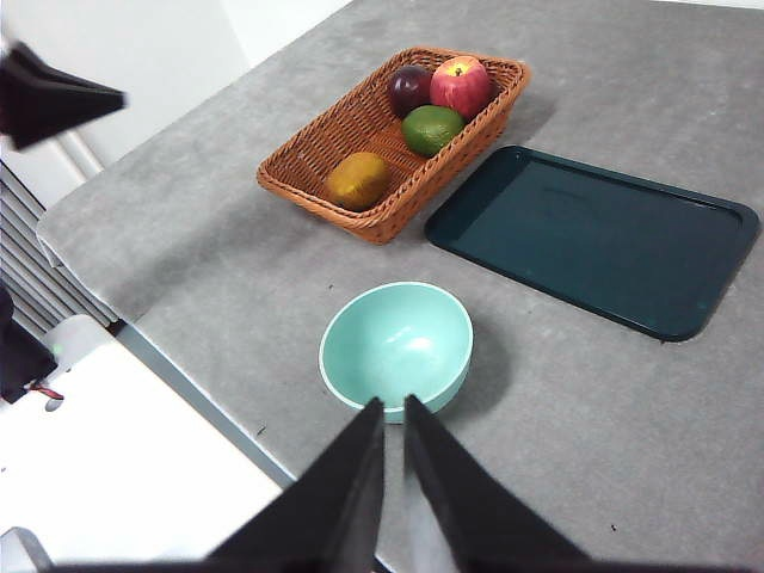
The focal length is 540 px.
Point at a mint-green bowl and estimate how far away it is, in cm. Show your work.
Position in the image: (396, 346)
Endpoints: (329, 321), (466, 376)
Apparent size = √((466 − 329)² + (376 − 321)²) = 148 px
Real size ≈ 11.4 cm
Depth = focal length × real size ÷ apparent size = 540 × 11.4 ÷ 148 = 41.6 cm
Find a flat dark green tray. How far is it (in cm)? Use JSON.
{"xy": [591, 239], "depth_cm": 49.5}
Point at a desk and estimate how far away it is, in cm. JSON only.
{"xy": [215, 273], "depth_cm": 59.3}
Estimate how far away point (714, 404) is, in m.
0.378
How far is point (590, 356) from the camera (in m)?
0.424
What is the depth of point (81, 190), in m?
0.777
